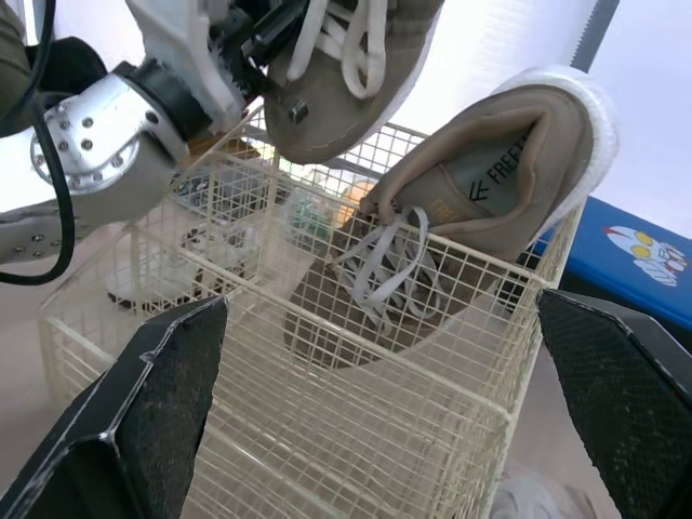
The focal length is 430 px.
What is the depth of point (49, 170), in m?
0.19
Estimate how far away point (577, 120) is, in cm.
19.8
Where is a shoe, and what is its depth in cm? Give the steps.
Location: (487, 184)
Opposite edges: (408, 154), (505, 259)
Span in pixels = sqrt((505 - 408)**2 + (259 - 154)**2) = 143 px
True span ~ 7.9 cm
Depth = focal length * true span / span in pixels = 430 * 7.9 / 143 = 23.8 cm
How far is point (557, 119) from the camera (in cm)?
19.3
